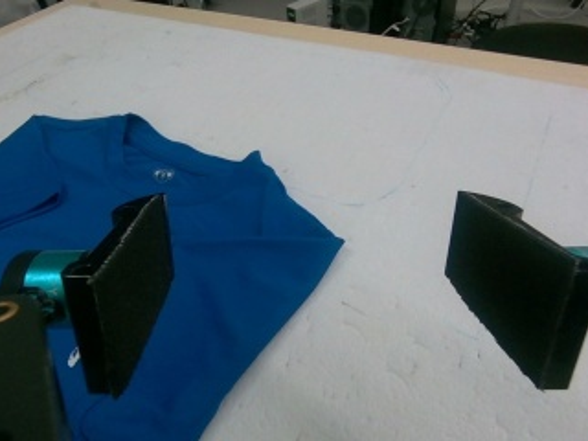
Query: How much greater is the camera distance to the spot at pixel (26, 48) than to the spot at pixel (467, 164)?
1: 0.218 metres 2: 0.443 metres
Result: 1
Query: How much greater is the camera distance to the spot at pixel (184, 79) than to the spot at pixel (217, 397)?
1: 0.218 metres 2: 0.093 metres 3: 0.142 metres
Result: 1
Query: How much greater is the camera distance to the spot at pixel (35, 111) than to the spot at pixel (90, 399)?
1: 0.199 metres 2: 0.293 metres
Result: 1
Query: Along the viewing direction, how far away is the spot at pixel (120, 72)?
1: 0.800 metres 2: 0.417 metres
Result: 2
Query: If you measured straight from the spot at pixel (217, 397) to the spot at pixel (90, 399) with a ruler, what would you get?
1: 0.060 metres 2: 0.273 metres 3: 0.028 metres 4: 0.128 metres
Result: 1
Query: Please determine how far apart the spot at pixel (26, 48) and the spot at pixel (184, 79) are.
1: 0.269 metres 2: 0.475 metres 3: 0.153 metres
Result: 1
